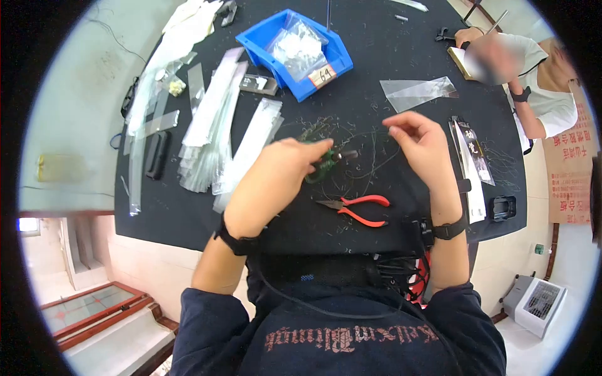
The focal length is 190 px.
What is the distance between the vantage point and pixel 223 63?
312 millimetres

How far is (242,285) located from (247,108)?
0.443 meters

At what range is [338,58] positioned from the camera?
259 millimetres

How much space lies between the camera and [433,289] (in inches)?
11.18

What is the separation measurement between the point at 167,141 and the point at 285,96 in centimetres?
26.8

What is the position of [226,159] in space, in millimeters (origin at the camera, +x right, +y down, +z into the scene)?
(-148, -71, 304)

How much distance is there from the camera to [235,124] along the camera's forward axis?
311 millimetres

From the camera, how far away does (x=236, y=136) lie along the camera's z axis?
1.010 ft

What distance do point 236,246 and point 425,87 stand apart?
1.462 feet

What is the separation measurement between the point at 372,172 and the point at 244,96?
0.272 m

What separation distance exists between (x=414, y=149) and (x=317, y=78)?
18.6cm

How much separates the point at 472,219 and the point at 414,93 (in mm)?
272

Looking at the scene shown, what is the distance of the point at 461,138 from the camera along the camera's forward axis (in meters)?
0.279

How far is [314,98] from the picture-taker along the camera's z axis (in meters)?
0.306

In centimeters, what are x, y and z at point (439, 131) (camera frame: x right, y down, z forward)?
(17.9, -9.6, 21.5)

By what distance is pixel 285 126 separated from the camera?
306 mm

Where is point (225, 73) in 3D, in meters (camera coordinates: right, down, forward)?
(-0.179, -0.264, 0.305)

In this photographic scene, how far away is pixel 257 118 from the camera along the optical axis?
30.6 centimetres
